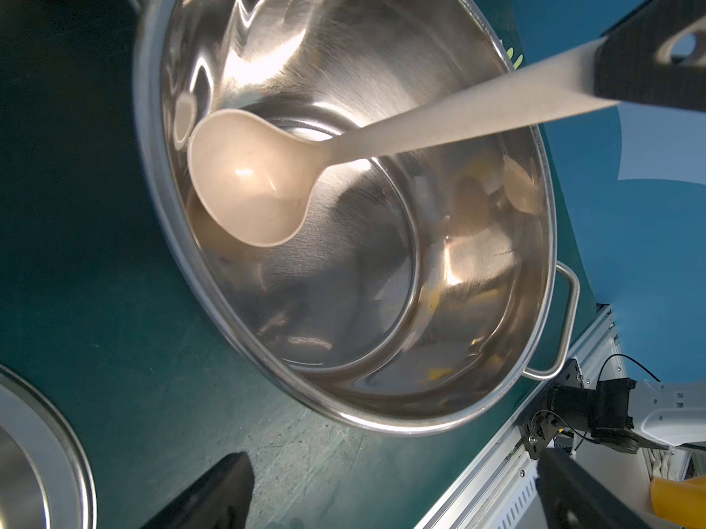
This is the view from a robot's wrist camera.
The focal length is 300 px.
pre-approach fingertip alignment for the matt cream plastic ladle @ <251, 184> - left: 99 mm / up: 51 mm
end effector approach offset of the matt cream plastic ladle @ <251, 184> - 148 mm
